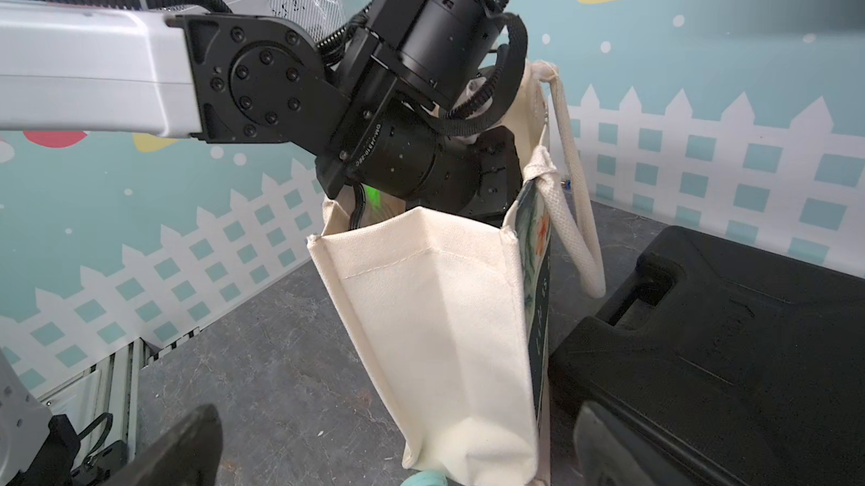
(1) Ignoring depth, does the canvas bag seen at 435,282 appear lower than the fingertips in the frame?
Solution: No.
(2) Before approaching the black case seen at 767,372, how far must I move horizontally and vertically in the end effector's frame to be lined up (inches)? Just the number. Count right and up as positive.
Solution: (+10.7, -4.9)
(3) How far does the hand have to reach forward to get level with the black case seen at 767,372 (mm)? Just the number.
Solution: 136
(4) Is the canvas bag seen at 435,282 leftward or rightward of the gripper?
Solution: right
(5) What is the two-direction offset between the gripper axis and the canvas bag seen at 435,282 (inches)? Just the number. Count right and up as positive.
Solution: (+0.8, -1.7)
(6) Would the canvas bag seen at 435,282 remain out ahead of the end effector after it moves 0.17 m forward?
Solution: No.
